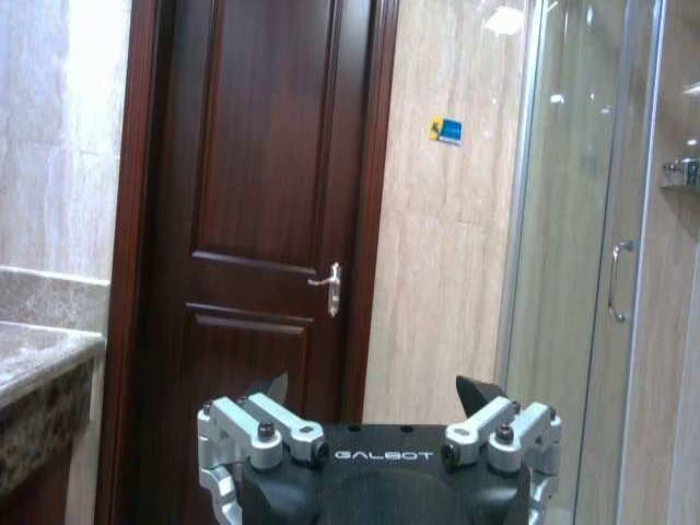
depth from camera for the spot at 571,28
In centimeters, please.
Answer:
roughly 124.1 cm
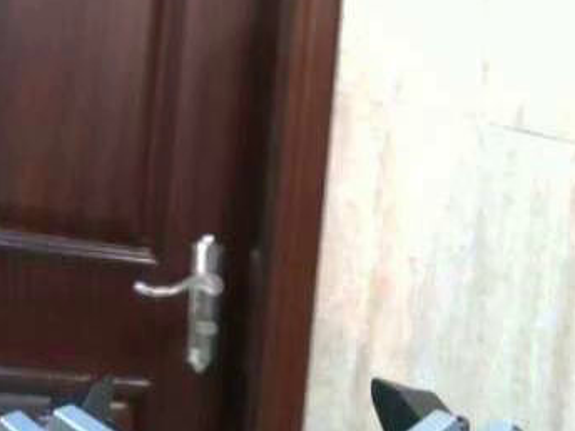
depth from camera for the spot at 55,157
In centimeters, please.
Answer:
roughly 69.0 cm
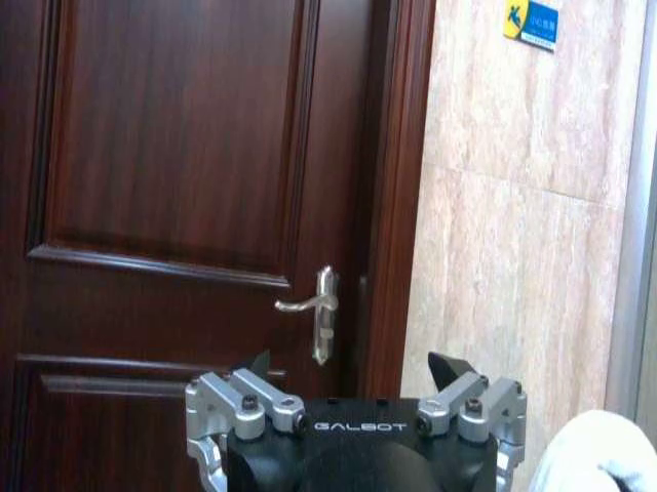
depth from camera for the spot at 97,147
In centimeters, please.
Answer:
roughly 55.6 cm
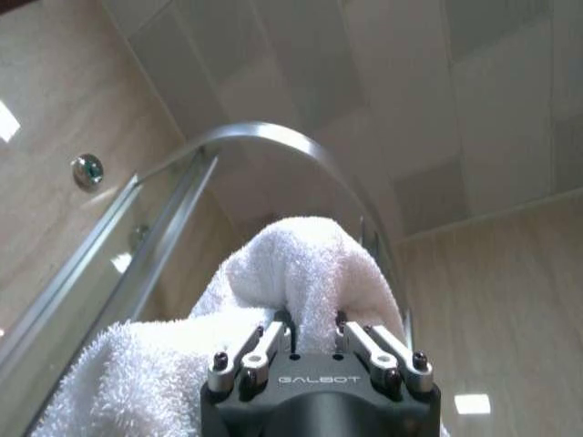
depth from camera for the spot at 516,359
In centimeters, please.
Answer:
roughly 102.7 cm
